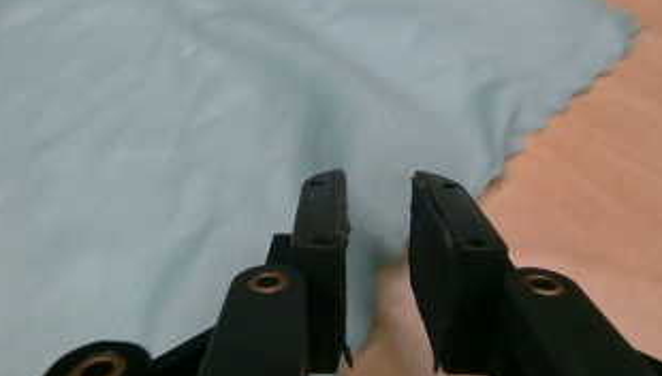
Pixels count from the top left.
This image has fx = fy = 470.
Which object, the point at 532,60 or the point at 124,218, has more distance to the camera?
the point at 532,60
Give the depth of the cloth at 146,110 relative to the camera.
about 165 mm
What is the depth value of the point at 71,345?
about 126 mm
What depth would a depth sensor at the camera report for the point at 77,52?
about 182 mm
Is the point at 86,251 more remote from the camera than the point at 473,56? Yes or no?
no
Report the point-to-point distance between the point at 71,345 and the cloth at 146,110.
about 80 mm
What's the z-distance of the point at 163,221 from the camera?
about 144 mm
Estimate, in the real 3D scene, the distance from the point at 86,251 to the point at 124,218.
about 14 mm
